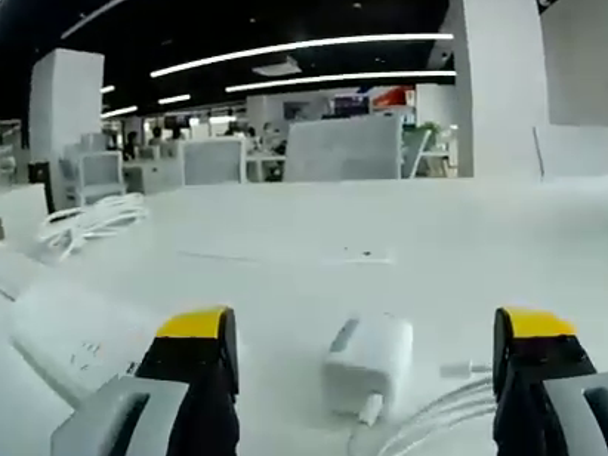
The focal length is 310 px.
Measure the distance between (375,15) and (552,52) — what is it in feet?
7.02

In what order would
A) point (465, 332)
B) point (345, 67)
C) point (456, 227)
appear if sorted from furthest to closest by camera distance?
point (345, 67) → point (456, 227) → point (465, 332)

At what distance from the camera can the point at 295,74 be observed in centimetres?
411.2

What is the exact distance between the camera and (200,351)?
8.8 centimetres

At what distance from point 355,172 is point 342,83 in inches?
136.04

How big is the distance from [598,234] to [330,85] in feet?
14.05

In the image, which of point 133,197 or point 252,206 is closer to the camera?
point 133,197

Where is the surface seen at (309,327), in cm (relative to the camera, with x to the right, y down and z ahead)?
(0.2, 7.0, 21.2)

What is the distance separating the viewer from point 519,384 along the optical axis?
2.35 inches

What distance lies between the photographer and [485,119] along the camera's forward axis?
2087 millimetres

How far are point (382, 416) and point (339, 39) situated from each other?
4288 millimetres

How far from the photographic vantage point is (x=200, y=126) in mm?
4567

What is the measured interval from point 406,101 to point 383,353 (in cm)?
424.3

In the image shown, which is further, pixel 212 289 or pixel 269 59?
pixel 269 59

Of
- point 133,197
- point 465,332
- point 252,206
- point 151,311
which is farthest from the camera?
point 252,206

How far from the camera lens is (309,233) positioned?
43.4 cm

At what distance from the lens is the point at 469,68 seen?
2031 mm

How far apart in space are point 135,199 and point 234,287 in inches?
13.43

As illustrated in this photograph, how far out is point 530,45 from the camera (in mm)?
1768

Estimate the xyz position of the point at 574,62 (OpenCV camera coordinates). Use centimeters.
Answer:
(213.8, -127.3, 154.1)

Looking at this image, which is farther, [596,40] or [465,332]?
[596,40]

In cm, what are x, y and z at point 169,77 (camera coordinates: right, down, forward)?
(-236.7, -235.1, 447.6)

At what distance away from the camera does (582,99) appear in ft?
5.13
